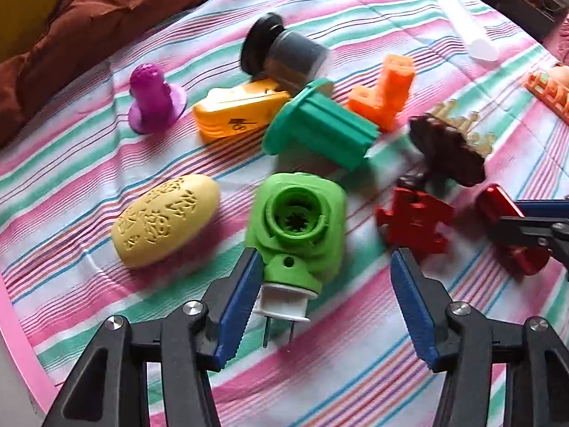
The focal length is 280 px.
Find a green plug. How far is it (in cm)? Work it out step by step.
Pixel: (296, 228)
Opposite edges: (287, 320), (301, 172)
Apparent size = √((301 − 287)² + (320 − 172)²) = 149 px
Physical size ≈ 7.2 cm
Distance from the camera = focal length × physical size ÷ apparent size = 280 × 7.2 ÷ 149 = 13.5 cm
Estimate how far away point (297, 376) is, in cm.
11.8
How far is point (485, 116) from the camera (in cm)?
24.0
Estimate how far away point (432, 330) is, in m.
0.068
